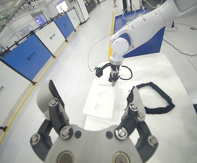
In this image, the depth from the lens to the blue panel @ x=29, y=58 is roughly 2.39 meters.
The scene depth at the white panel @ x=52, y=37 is 3.25 meters.
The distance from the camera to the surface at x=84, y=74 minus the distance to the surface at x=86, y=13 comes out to -3.58 meters.
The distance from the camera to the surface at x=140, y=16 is 0.28 meters.
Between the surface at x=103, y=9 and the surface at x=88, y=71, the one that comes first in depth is the surface at x=88, y=71.
